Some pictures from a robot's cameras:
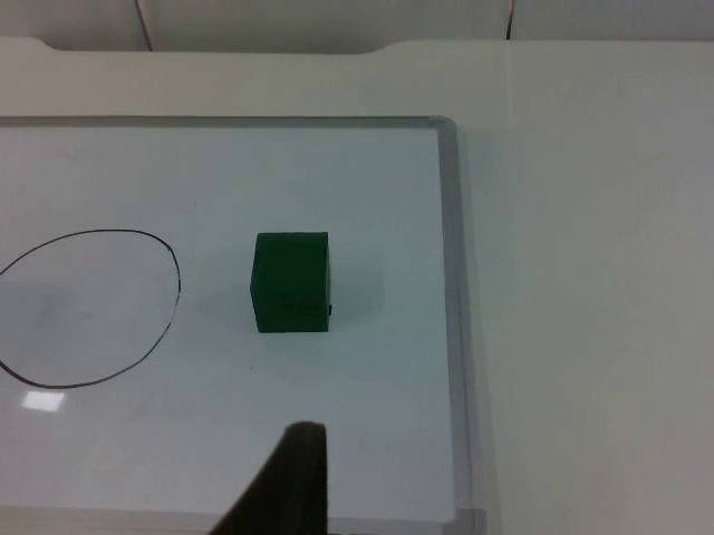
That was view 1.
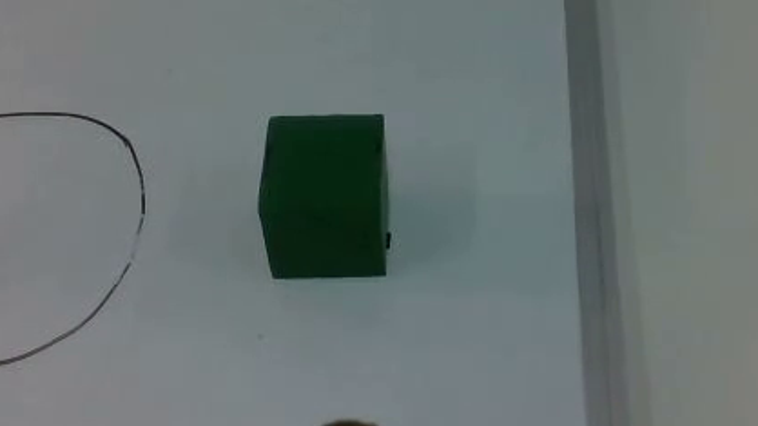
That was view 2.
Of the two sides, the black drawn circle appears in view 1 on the left.
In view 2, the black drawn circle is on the left.
